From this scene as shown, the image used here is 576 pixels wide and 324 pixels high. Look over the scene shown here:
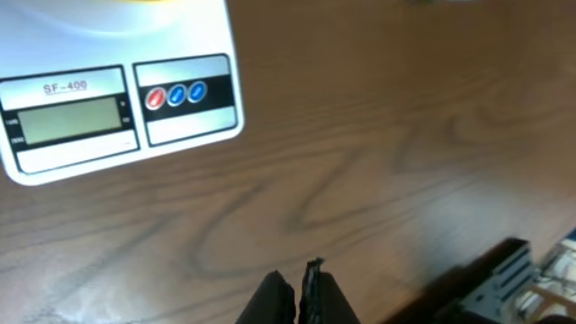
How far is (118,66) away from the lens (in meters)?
0.248

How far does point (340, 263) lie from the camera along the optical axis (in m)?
0.387

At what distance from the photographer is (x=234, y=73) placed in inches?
11.53

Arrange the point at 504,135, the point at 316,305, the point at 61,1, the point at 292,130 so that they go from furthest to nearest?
1. the point at 504,135
2. the point at 292,130
3. the point at 61,1
4. the point at 316,305

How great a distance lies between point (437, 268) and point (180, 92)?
1.194 feet

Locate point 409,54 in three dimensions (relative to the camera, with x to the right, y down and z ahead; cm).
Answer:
(13.1, -11.7, 42.4)

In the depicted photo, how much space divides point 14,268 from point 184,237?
0.343 ft

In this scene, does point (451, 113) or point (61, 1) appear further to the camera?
point (451, 113)

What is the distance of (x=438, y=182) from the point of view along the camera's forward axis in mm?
463

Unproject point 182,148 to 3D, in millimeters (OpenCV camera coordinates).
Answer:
(-73, -10, 281)

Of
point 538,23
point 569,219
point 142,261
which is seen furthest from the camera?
point 569,219

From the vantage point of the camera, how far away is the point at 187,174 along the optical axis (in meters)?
0.299

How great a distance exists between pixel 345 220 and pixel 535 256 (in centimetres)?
39.9

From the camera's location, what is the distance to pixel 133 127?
10.23 inches

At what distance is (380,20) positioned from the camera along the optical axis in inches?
15.68

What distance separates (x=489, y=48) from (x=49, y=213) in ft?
1.709

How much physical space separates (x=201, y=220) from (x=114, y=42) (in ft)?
0.457

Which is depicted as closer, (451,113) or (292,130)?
(292,130)

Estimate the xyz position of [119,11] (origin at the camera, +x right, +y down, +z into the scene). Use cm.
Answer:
(-10.0, -8.9, 23.5)

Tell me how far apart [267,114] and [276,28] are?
0.239ft

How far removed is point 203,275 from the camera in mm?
310

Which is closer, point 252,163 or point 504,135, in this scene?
point 252,163

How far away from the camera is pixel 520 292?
534 mm
